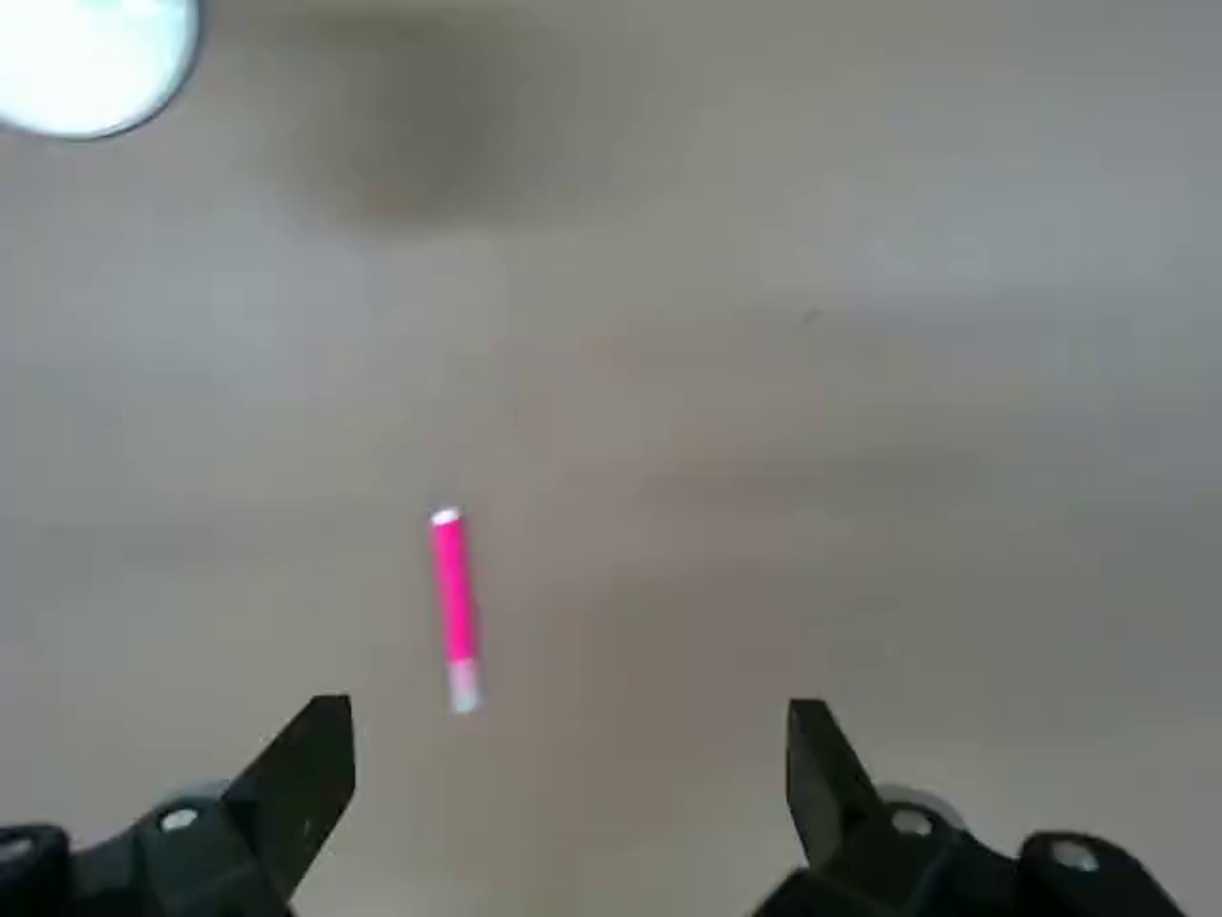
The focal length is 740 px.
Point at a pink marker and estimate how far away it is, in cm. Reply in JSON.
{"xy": [453, 608], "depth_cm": 46.5}
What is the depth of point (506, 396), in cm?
44.4
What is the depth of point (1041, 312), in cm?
44.9
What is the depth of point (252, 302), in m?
0.426
